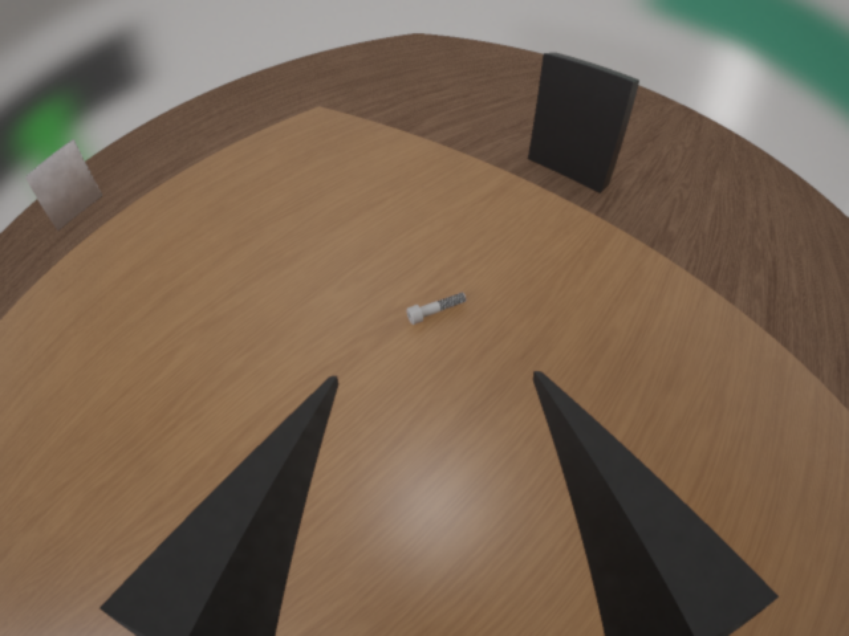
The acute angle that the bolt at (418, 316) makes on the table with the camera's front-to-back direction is 66 degrees.
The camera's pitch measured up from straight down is 37 degrees.
